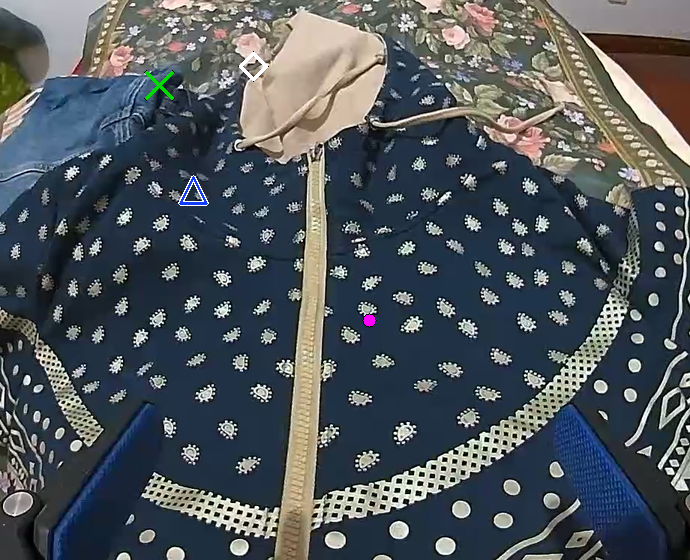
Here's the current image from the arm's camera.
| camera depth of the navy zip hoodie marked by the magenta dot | 25 cm. |
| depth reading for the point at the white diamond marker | 57 cm. |
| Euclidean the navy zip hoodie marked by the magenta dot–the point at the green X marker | 26 cm. |
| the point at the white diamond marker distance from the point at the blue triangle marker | 34 cm. |
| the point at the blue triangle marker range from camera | 31 cm. |
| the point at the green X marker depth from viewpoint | 34 cm. |
